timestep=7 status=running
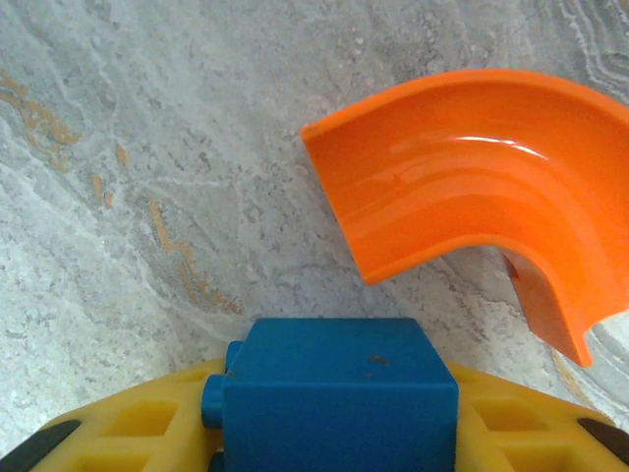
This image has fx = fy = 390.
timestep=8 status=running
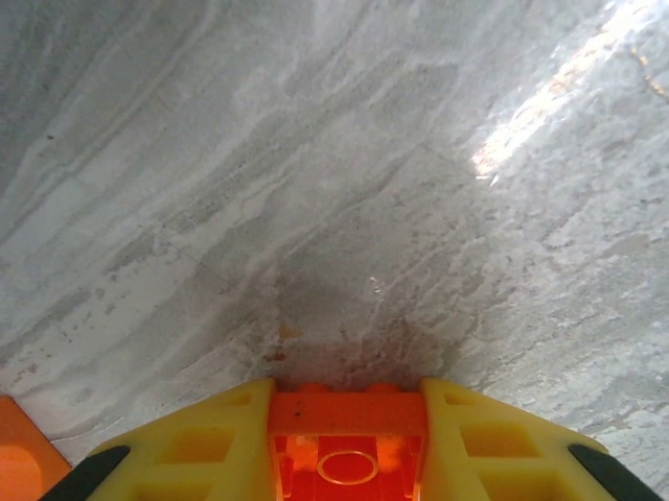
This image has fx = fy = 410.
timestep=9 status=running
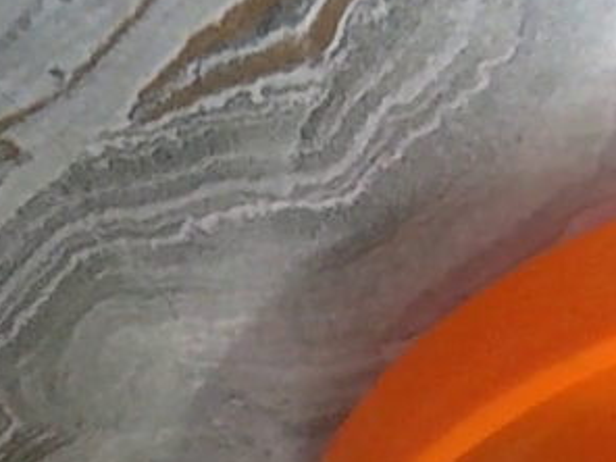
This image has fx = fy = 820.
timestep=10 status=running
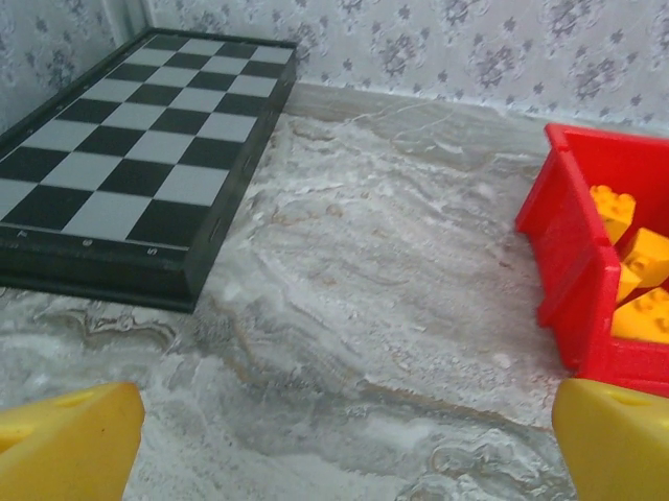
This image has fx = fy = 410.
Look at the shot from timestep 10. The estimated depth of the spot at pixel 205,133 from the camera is 33.0 centimeters.
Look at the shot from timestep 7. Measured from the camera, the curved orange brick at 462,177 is 7.7 centimeters away.
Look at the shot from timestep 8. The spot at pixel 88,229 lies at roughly 7.1 centimeters from the camera.
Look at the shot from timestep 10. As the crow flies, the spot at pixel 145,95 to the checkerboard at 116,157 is 9.8 centimeters.
